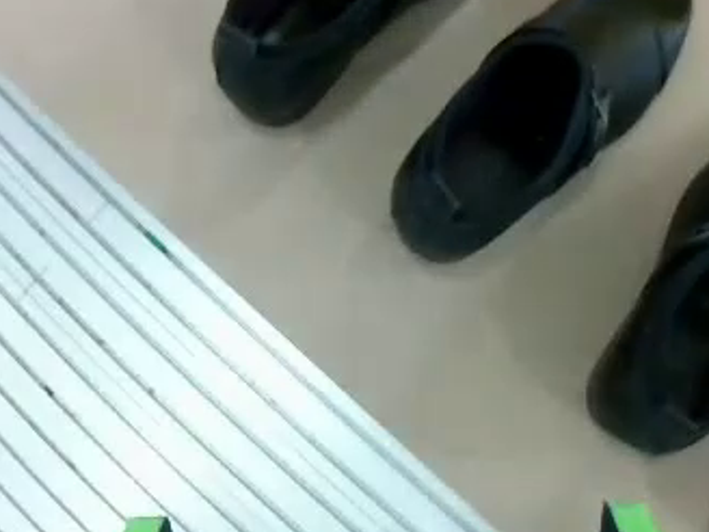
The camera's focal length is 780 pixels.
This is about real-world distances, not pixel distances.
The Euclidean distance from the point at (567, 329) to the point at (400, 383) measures 10.8 centimetres.
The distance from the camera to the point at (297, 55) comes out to 40.7 centimetres.
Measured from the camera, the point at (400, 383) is 47.1 centimetres away.
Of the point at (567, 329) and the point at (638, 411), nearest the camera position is the point at (638, 411).
